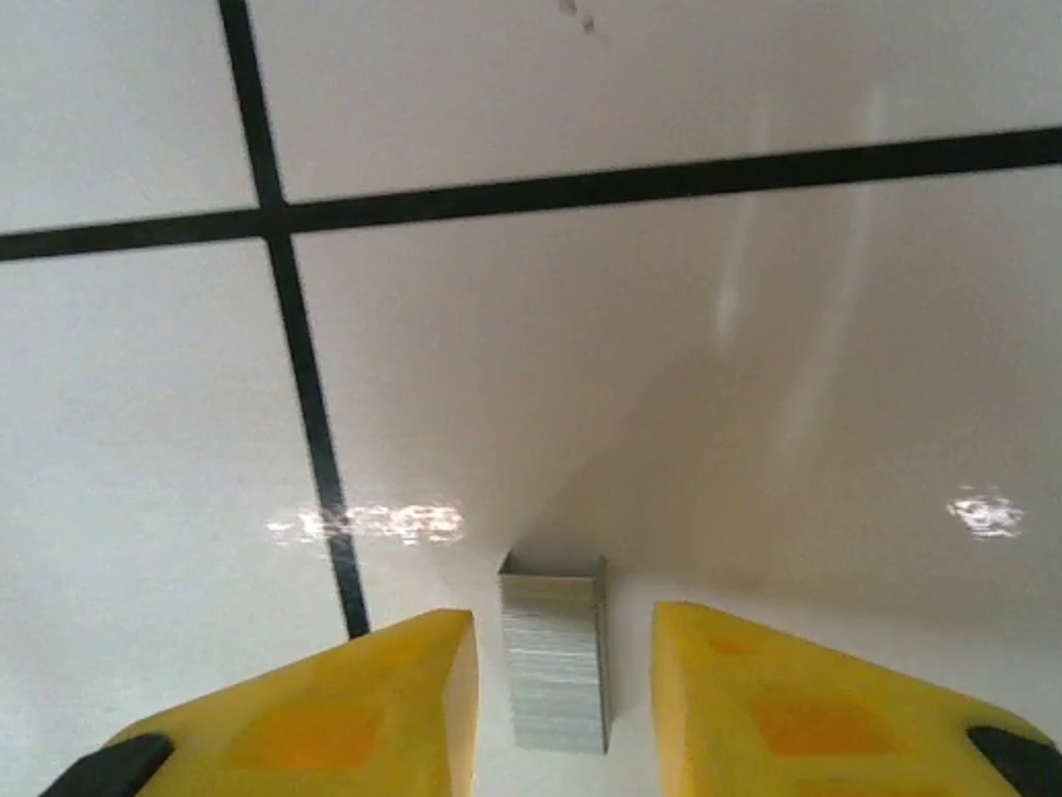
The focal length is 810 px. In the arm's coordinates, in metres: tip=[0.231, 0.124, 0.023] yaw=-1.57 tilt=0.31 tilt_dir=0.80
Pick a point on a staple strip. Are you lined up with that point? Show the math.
Staple strip: at (557, 654)
Where the gripper would land: (581, 593)
Offset right in the image ≈ -0.004 m
Offset up in the image ≈ -0.011 m
Image right, in the arm's axes = (cos(yaw), sin(yaw)) = (cos(-1.57), sin(-1.57)) = (0.001, -1.000)
Image up, in the arm's axes = (-sin(yaw), cos(yaw)) = (1.000, 0.001)
Move = offset right · image right + offset up · image up = -0.004 · (0.001, -1.000) + (-0.011) · (1.000, 0.001) = (-0.011, 0.004) m
New position = tip + move = (0.231, 0.124) + (-0.011, 0.004) = (0.220, 0.128) m
Distance to move = √((-0.011)² + 0.004²) = 0.012 m
Lined up (within 0.02 m)? 0.012 < 0.02, so yes
